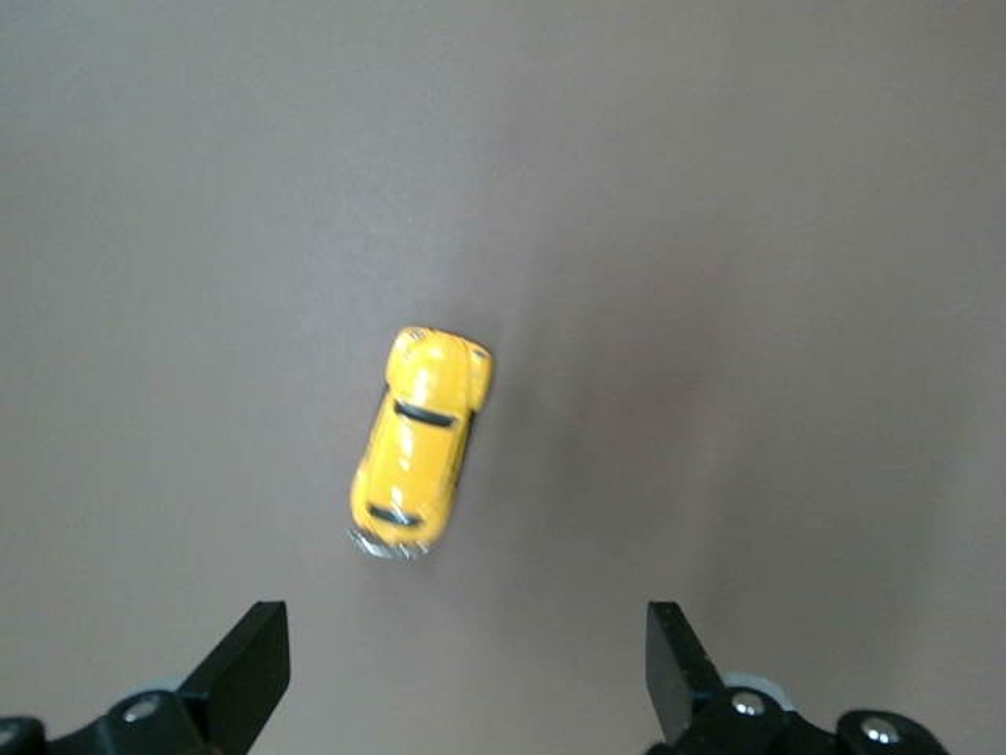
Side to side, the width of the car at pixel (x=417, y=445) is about 44 mm.
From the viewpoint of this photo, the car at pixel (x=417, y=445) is 277 mm away.
